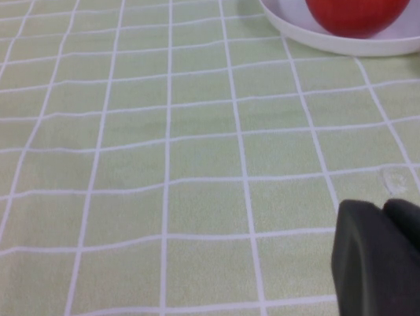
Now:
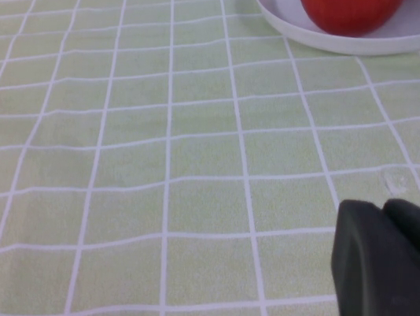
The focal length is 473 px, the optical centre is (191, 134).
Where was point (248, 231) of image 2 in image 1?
[247, 232]
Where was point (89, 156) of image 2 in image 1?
[88, 158]
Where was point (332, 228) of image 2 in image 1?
[331, 229]
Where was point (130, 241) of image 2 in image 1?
[130, 243]
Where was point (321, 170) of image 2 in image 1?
[320, 170]
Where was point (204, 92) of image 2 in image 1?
[203, 93]
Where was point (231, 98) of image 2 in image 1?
[230, 99]
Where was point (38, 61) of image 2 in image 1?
[37, 63]
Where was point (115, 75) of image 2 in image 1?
[114, 77]
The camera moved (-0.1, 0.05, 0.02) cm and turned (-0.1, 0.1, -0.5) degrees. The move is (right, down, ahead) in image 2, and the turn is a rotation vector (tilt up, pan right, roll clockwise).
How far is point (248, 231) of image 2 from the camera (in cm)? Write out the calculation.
Match in image 1: (247, 232)
Lens distortion: small
With the camera's turn undone = (247, 232) rotated by (0.1, -0.1, 0.5) degrees = (245, 232)
Disparity in x = 245 - 248 = -3 px, too small to triangulate
Depth ≈ 25.3 cm
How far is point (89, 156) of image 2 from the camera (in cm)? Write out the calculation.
Match in image 1: (88, 158)
Lens distortion: small
With the camera's turn undone = (88, 158) rotated by (0.1, -0.1, 0.5) degrees = (87, 156)
Disparity in x = 87 - 89 = -2 px, too small to triangulate
Depth ≈ 30.7 cm
